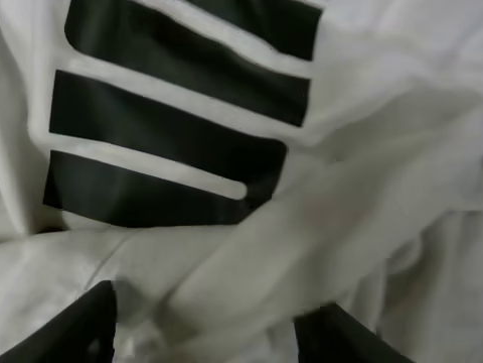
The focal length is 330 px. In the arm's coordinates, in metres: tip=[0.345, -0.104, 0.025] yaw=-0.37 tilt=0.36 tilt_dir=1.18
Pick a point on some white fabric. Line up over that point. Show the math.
White fabric: at (400, 140)
Going straight down, the gripper lands at: (204, 261)
Gap right in the picture ~ 0.072 m
Gap up in the picture ~ 0.047 m
Picture right, in the arm's axes = (cos(yaw), sin(yaw)) = (cos(-0.37), sin(-0.37)) = (0.932, -0.362)
Picture up, in the arm's axes = (-sin(yaw), cos(yaw)) = (0.362, 0.932)
Move = gap right * picture right + gap up * picture up = 0.072 * (0.932, -0.362) + 0.047 * (0.362, 0.932) = (0.084, 0.018) m
New position = tip + move = (0.345, -0.104) + (0.084, 0.018) = (0.429, -0.086) m
Distance to move = sqrt(0.084**2 + 0.018**2) = 0.086 m
Lined up already (within 0.02 m)? 0.086 >= 0.02, so no
